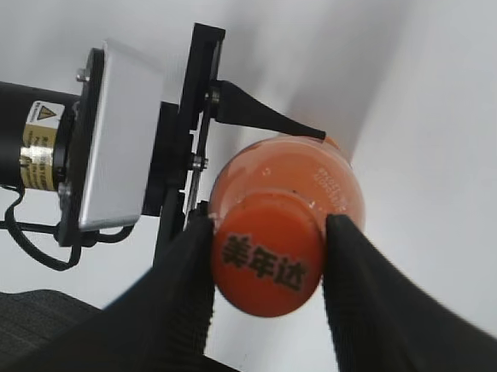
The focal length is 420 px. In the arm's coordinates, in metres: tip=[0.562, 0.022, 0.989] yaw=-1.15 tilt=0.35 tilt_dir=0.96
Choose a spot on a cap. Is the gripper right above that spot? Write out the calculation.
Cap: pixel (267, 263)
Going straight down, the gripper lands at: (271, 248)
Gap right in the picture ≈ 0.002 m
Gap up in the picture ≈ 0.002 m
Picture right, in the arm's axes = (cos(yaw), sin(yaw)) = (cos(-1.15), sin(-1.15)) = (0.408, -0.913)
Picture up, in the arm's axes = (-sin(yaw), cos(yaw)) = (0.913, 0.408)
Move = gap right * picture right + gap up * picture up = 0.002 * (0.408, -0.913) + 0.002 * (0.913, 0.408) = (0.003, -0.001) m
New position = tip + move = (0.562, 0.022) + (0.003, -0.001) = (0.565, 0.021) m
Distance to move = sqrt(0.003^2 + (-0.001)^2) = 0.003 m
Lined up (within 0.02 m)? 0.003 < 0.02, so yes
